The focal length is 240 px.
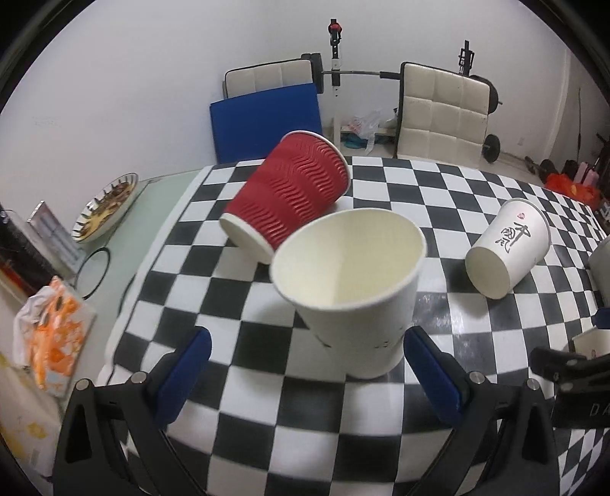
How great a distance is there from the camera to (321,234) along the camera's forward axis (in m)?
0.134

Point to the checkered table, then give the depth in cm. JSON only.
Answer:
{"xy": [267, 431], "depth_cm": 13.3}

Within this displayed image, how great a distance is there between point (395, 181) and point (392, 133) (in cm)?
179.3

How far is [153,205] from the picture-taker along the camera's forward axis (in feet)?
1.051

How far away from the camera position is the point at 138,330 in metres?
0.187

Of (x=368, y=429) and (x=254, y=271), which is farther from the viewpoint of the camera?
(x=254, y=271)

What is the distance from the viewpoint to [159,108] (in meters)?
0.485

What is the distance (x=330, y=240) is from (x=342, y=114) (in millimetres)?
1981

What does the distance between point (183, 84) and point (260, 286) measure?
2.604 feet

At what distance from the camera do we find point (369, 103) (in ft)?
5.121

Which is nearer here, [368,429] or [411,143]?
[368,429]

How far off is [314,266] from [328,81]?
1816mm

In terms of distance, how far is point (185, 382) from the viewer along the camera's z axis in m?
0.079

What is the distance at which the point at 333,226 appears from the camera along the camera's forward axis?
134mm

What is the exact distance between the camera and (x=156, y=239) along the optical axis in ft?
0.861

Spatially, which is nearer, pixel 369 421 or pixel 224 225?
pixel 369 421

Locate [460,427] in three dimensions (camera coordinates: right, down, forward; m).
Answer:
(0.050, 0.055, 0.048)

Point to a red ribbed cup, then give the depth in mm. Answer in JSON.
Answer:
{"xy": [290, 191], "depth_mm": 195}

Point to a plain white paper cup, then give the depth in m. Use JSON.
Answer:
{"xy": [353, 290], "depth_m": 0.136}

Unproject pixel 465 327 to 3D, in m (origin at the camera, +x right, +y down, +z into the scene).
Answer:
(0.138, 0.060, 0.162)
